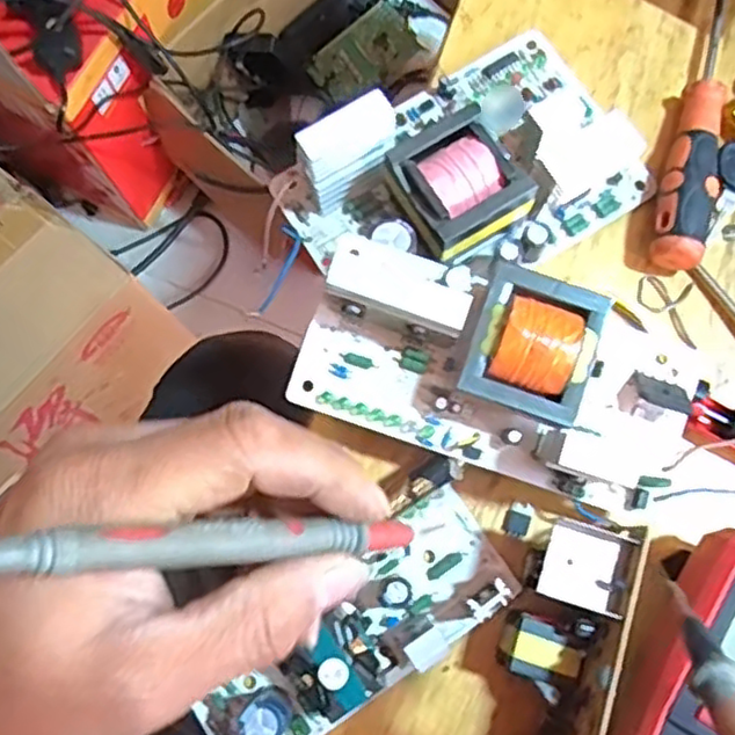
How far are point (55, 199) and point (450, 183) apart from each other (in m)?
0.807

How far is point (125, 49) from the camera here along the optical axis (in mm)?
761

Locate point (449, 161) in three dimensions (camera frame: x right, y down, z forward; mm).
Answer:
(37, -93, 346)

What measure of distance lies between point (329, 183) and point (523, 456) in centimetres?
15.3

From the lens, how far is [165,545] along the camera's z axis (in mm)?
184

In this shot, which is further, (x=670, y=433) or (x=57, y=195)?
(x=57, y=195)

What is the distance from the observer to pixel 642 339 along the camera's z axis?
33.3 cm

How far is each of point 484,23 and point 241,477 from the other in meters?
0.324

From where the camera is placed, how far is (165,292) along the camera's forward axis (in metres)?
0.982

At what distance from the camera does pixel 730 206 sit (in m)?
0.381

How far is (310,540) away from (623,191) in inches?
10.31

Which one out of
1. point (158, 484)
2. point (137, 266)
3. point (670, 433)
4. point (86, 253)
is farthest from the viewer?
point (137, 266)

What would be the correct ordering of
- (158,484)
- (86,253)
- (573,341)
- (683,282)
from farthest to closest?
1. (86,253)
2. (683,282)
3. (573,341)
4. (158,484)

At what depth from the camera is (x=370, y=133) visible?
34.6cm

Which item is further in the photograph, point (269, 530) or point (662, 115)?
point (662, 115)

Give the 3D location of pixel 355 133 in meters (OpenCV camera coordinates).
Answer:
(-0.005, -0.104, 0.343)

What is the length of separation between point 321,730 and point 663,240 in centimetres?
26.8

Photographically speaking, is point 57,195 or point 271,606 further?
point 57,195

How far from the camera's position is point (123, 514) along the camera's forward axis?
0.605ft

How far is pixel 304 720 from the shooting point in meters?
0.328

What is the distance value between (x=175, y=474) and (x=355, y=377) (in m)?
0.150

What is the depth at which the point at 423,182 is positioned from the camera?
33.9 cm

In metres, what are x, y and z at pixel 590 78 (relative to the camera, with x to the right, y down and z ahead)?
(0.117, -0.151, 0.401)
